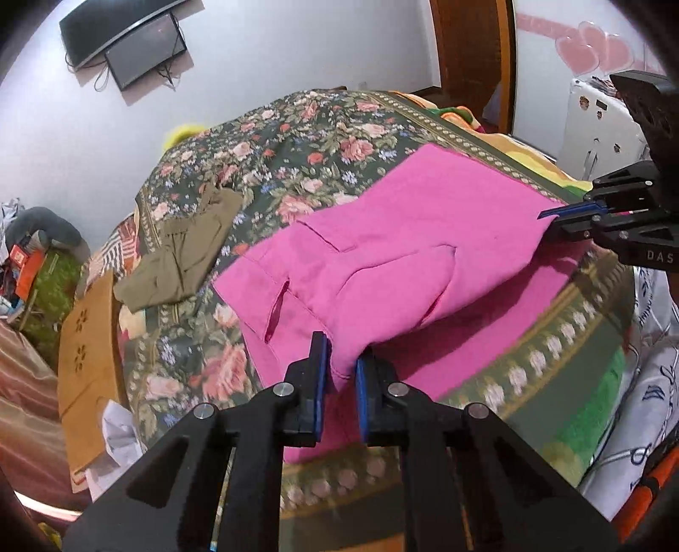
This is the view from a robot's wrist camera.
What distance is there between the spot at pixel 208,218 and the spot at pixel 211,204 (inches)? Answer: 1.8 inches
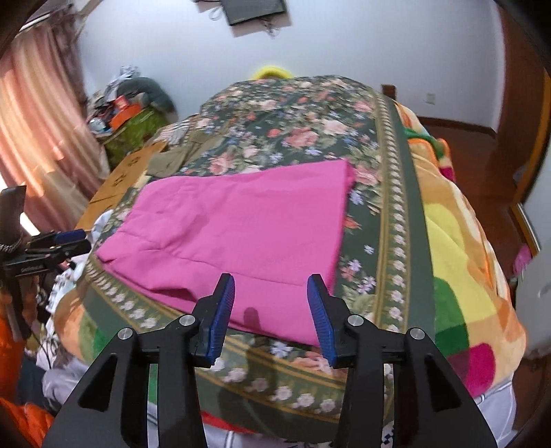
What distance is there between the spot at pixel 413,313 and the spot at pixel 302,272 (inches)? Answer: 4.6 inches
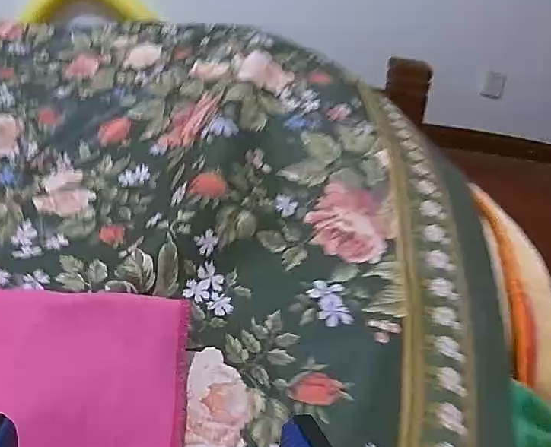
What distance is there between the spot at pixel 333,86 and the spot at pixel 121,135 (inches)? Answer: 7.2 inches
